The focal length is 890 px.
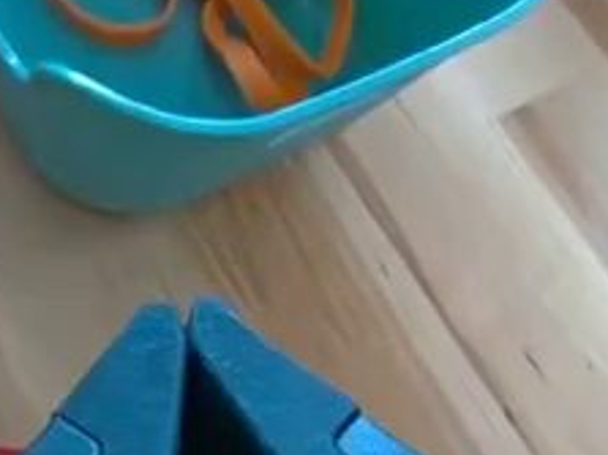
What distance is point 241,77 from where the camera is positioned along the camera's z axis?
18.8 cm

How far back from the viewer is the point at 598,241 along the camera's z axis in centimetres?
22.9

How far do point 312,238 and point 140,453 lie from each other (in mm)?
133

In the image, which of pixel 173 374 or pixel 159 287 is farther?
pixel 159 287

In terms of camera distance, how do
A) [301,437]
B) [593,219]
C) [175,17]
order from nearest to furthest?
1. [301,437]
2. [175,17]
3. [593,219]

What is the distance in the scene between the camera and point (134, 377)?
0.080 meters

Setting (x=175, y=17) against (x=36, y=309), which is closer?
(x=36, y=309)

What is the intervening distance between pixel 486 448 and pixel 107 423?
5.46 inches

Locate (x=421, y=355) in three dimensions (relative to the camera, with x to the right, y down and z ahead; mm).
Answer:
(23, 27, 198)

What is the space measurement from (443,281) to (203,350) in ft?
0.408

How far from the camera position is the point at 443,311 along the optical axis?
0.204 meters

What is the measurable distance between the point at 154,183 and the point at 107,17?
59 millimetres

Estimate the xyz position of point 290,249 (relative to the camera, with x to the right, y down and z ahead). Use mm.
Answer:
(-4, 5, 195)

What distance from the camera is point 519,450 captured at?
0.654ft

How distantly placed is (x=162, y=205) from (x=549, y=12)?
0.132 metres

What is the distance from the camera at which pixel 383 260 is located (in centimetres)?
20.3

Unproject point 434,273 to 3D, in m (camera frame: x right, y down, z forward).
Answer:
(0.027, 0.010, 0.207)

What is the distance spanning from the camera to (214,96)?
0.195 m

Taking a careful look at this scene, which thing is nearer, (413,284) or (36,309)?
(36,309)

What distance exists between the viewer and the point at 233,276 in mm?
187

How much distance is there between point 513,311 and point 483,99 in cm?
5.4

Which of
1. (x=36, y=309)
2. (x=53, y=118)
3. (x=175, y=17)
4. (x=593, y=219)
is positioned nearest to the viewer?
(x=53, y=118)

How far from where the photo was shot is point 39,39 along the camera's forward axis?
0.608 feet
